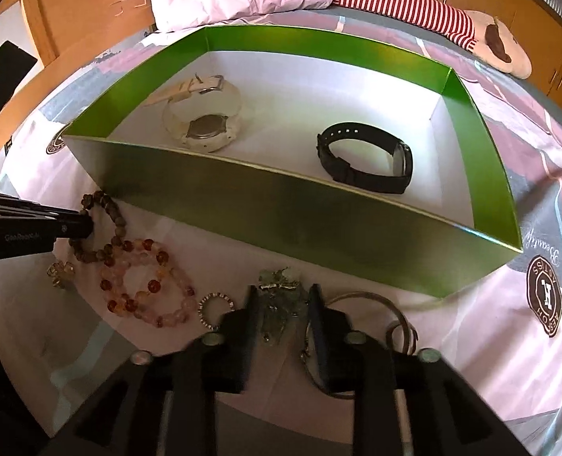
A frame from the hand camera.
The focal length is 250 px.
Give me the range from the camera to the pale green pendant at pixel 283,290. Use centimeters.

13.0 cm.

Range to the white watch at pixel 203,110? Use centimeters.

It's 18.5 cm away.

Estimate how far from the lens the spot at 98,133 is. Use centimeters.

Around 14.3 cm.

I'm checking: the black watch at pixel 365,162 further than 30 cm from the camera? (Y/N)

N

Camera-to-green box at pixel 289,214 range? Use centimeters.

It's about 10.3 cm away.

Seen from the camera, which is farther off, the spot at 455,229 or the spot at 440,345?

I think the spot at 440,345.

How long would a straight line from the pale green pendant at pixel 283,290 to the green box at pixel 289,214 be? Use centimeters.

The distance is about 4.8 cm.

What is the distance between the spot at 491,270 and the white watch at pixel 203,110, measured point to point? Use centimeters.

Around 22.9 cm.

